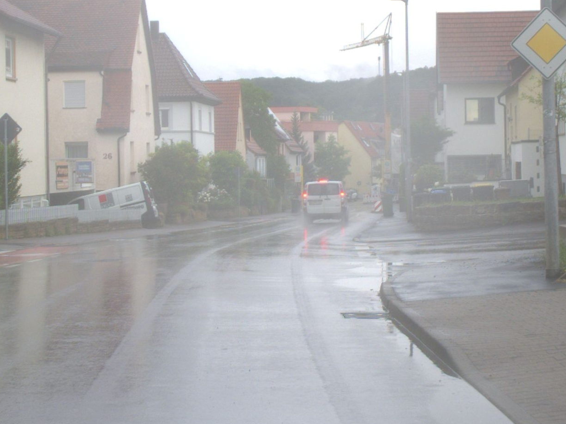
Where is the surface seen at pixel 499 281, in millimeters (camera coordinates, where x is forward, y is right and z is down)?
(18060, 2451, 786)

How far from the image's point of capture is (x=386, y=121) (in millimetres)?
18215

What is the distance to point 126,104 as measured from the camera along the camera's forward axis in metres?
70.2

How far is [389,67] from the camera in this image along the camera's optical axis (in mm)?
18159

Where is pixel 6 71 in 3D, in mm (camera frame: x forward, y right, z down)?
(49877, -8797, -4443)

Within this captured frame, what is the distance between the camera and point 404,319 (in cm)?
1637

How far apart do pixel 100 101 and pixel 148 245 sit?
1009 centimetres

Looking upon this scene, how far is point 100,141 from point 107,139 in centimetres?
49

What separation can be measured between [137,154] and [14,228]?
102 ft

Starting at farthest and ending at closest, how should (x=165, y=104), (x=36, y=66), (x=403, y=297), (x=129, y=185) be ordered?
(x=165, y=104), (x=129, y=185), (x=36, y=66), (x=403, y=297)

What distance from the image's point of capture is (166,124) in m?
77.9

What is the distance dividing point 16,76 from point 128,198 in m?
12.9

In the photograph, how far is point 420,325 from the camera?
589 inches

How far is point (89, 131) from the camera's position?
70.2 meters

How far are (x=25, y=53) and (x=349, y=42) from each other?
35688 mm

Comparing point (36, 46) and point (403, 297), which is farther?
point (36, 46)

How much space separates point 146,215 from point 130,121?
40.9 feet

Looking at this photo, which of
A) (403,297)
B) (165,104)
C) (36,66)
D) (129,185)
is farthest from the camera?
(165,104)

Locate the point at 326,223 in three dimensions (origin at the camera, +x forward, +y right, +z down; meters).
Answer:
(67.65, 1.85, 0.48)

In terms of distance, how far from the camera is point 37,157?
48.3m

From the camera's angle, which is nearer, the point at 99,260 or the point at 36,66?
the point at 36,66

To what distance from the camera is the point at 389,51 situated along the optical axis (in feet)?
59.5

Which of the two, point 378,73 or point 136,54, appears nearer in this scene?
point 378,73
